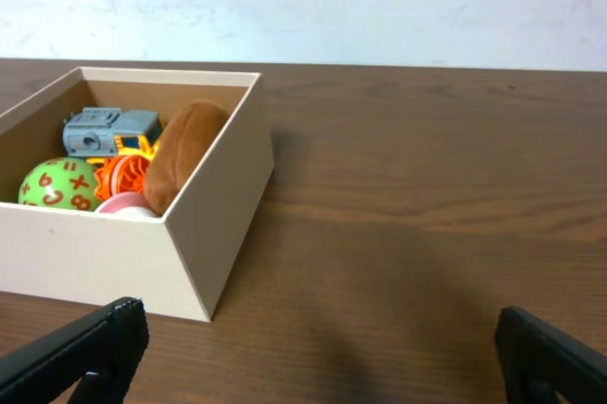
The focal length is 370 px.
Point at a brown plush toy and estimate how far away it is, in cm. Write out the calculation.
Pixel: (195, 126)
Edges: (146, 197), (211, 102)
Size in the image = √((211 - 146)² + (197 - 102)²) = 115 px
Actual size ≈ 9.5 cm
Depth = focal length · actual size / size in the image = 370 · 9.5 / 115 = 30.6 cm
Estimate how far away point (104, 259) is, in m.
0.232
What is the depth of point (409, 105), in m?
0.494
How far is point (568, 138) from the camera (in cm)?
42.1
